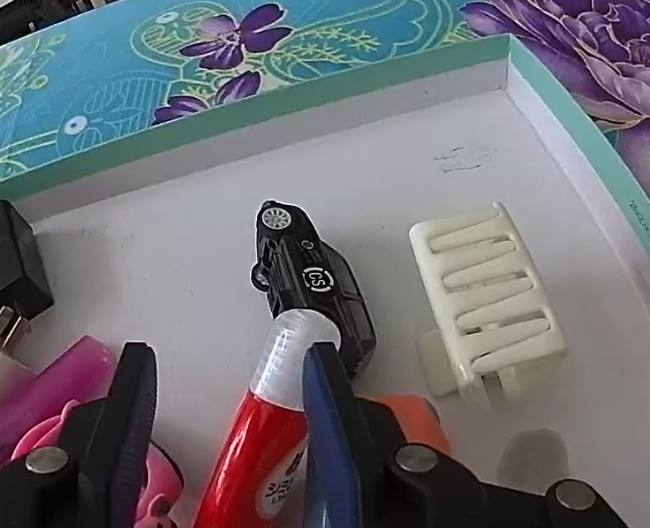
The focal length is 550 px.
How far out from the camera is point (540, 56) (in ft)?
0.839

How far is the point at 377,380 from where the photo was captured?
7.04 inches

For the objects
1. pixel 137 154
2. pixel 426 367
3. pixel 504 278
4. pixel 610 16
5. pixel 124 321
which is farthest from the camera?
pixel 610 16

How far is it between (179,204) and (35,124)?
132 millimetres

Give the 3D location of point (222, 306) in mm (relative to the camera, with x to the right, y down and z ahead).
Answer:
(-39, 17, 203)

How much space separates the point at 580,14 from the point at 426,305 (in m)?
0.212

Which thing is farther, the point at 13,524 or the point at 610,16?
the point at 610,16

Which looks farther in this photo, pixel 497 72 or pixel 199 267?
pixel 497 72

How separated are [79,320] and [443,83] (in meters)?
0.194

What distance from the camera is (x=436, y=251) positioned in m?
0.148

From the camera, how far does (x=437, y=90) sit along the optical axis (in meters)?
0.241

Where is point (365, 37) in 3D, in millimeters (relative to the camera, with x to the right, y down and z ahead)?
(26, -125, 283)

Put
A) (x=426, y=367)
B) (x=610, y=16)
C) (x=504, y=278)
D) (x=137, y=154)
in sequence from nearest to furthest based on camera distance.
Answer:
1. (x=504, y=278)
2. (x=426, y=367)
3. (x=137, y=154)
4. (x=610, y=16)

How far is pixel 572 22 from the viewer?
26.7cm

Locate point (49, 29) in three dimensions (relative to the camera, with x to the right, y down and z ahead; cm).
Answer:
(-20.7, -18.1, 34.9)

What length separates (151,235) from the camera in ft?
0.749

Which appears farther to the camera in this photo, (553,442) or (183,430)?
(183,430)

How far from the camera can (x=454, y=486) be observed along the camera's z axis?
7.1cm

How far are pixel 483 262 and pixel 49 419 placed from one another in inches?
5.71

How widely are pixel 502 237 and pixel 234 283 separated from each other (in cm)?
10.6

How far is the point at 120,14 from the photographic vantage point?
33.8 cm

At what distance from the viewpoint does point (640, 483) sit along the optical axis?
0.468ft

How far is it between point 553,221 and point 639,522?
0.118m
